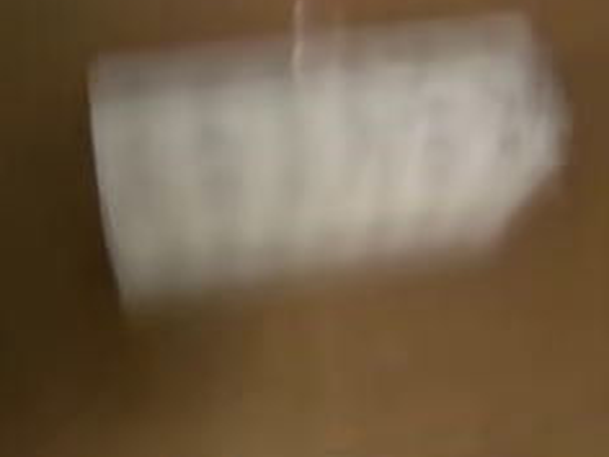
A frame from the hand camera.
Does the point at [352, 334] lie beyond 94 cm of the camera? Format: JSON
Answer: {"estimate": false}
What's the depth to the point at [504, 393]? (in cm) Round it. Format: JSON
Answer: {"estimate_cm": 38}
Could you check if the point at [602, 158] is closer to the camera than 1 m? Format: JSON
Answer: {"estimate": true}
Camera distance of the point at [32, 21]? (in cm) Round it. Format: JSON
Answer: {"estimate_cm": 41}
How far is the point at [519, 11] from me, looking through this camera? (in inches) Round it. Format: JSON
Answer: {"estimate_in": 18}
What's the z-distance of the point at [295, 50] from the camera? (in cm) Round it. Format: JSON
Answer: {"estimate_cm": 43}
